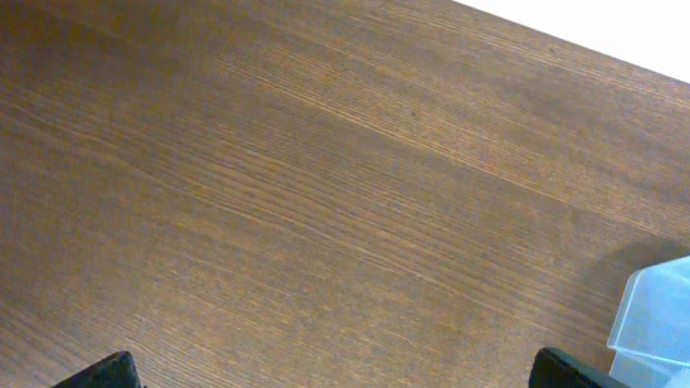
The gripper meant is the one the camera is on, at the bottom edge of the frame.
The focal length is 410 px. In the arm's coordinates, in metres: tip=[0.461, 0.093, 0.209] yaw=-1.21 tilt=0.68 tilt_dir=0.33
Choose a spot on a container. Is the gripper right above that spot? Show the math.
Container: pixel (675, 334)
Where the gripper would land: (331, 338)
Offset right in the picture ≈ 0.260 m
Offset up in the picture ≈ 0.004 m
Picture right, in the arm's axes = (cos(yaw), sin(yaw)) = (cos(-1.21), sin(-1.21)) = (0.353, -0.936)
Picture up, in the arm's axes = (-sin(yaw), cos(yaw)) = (0.936, 0.353)
Move = offset right × picture right + offset up × picture up = 0.260 × (0.353, -0.936) + 0.004 × (0.936, 0.353) = (0.096, -0.242) m
Target = tip + move = (0.461, 0.093) + (0.096, -0.242) = (0.557, -0.149) m
Length of the move = √(0.096² + (-0.242)²) = 0.260 m
Lined up (within 0.02 m)? 0.260 ≥ 0.02, so no
